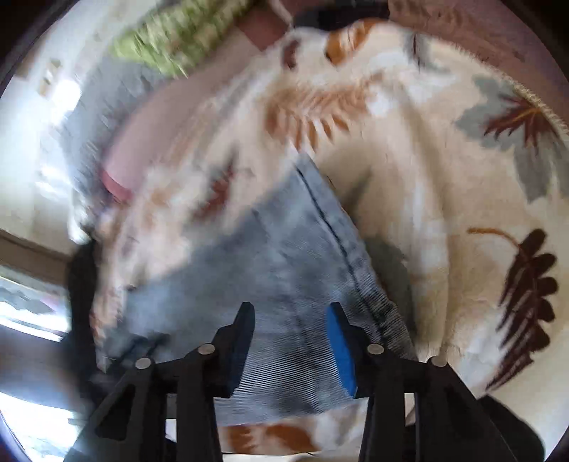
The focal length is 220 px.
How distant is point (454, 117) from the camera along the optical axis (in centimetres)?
12.2

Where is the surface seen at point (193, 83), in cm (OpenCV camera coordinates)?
(-25.1, -44.1, 41.4)

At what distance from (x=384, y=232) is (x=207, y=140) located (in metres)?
0.345

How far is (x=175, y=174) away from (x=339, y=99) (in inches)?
13.25

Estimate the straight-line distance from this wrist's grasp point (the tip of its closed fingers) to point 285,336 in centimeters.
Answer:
2.7

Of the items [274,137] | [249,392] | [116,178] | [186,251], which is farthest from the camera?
[116,178]

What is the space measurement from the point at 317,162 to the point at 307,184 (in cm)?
5.4

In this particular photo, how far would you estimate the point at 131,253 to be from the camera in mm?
431

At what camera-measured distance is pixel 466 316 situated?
99 millimetres

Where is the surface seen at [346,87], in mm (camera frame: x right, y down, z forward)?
(69, -192, 199)

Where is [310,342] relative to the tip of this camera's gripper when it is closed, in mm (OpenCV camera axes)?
(13, 23, 4)

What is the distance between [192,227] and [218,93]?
1.228 ft

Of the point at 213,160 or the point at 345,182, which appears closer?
the point at 345,182

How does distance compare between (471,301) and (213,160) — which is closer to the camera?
(471,301)

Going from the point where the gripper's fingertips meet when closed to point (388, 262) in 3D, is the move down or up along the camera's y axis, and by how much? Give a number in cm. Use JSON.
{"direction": "up", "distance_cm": 2.9}

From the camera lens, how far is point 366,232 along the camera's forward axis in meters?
0.149

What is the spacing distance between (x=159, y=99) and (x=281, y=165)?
52.0cm

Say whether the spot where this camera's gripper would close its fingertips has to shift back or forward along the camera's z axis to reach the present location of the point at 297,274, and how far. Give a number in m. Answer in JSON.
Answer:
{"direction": "forward", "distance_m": 0.030}

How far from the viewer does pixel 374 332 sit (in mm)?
110

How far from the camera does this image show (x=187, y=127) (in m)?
0.452

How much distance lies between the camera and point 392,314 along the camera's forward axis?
0.350 ft

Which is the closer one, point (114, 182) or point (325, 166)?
point (325, 166)

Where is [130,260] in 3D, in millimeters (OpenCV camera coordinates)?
(-379, 24, 427)

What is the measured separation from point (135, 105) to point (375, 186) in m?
0.680

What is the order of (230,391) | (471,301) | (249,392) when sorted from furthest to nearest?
(249,392)
(471,301)
(230,391)

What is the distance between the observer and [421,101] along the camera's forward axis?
0.466 ft

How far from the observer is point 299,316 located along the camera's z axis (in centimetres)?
14.7
